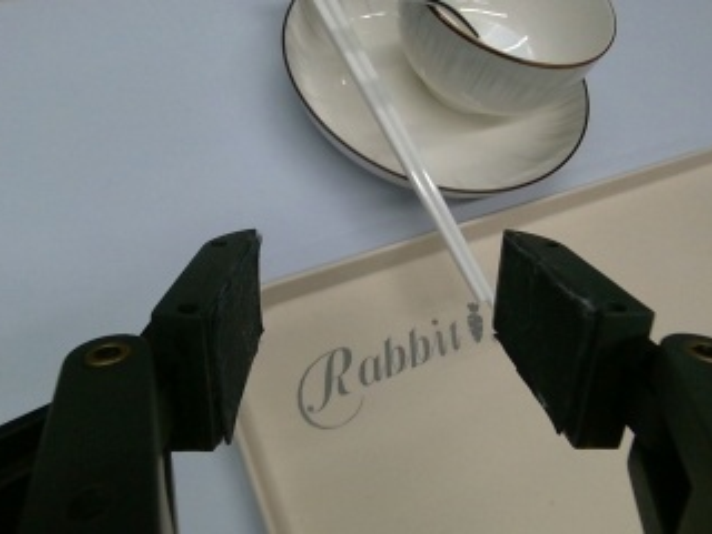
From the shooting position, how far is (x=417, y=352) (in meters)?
0.226

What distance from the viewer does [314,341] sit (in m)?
0.216

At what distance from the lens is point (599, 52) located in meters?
0.241

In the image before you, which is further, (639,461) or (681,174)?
(681,174)

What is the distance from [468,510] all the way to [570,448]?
0.196 ft

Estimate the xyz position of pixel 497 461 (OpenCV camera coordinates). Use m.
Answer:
(0.062, 0.086, 0.213)

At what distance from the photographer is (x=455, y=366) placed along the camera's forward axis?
0.227 meters

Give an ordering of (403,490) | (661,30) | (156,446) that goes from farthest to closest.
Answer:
(661,30), (403,490), (156,446)

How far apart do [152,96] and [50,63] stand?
0.055 m

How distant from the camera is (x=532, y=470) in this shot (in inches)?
8.48

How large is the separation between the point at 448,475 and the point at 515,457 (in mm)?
33

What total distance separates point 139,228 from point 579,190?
23.7 centimetres

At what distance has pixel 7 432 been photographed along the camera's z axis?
0.211ft

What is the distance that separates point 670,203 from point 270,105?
257 millimetres

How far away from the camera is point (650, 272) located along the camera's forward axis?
11.02 inches

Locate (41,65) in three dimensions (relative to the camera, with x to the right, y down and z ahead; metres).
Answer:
(-0.166, -0.106, 0.249)

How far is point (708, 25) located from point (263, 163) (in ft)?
1.338

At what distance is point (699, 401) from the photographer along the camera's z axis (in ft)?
0.207

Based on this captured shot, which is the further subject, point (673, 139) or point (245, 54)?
point (673, 139)

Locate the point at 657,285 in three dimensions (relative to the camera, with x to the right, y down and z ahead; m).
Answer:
(0.172, 0.011, 0.277)

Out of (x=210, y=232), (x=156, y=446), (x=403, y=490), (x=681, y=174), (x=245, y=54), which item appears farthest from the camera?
(x=681, y=174)

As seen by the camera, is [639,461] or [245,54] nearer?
[639,461]

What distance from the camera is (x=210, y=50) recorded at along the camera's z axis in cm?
28.4
